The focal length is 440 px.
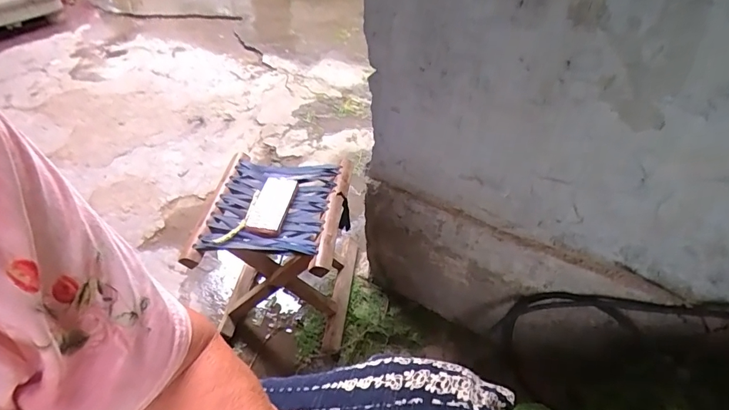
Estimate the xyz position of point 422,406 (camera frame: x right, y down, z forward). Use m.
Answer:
(0.037, 0.129, 0.280)

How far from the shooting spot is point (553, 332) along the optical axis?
69.5 centimetres

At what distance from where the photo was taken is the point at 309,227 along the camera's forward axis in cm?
69.7

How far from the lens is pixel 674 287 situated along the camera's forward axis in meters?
0.56

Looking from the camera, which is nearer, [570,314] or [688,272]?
[688,272]

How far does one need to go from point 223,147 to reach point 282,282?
2.115 ft

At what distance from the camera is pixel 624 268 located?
590 millimetres

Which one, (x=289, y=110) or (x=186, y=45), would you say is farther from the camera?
(x=186, y=45)

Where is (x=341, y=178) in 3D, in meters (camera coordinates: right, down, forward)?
(-0.041, -0.046, 0.775)

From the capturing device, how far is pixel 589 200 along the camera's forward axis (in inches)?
22.39

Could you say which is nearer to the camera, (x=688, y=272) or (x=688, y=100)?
(x=688, y=100)

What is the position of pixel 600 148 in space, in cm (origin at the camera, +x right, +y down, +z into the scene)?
(28.2, -6.7, 52.4)

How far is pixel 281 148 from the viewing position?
4.100 ft

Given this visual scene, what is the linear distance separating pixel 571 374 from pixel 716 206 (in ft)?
1.14

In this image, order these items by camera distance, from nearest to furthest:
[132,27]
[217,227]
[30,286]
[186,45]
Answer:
[30,286] → [217,227] → [186,45] → [132,27]

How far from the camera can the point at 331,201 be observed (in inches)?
28.91

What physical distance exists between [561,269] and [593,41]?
0.31 meters

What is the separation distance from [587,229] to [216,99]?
4.093 ft

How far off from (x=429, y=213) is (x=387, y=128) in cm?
15.4

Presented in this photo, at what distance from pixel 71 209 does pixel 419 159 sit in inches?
20.95

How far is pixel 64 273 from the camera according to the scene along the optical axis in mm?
205

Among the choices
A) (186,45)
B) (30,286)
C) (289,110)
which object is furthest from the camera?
(186,45)

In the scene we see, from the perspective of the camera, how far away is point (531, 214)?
62.8 cm
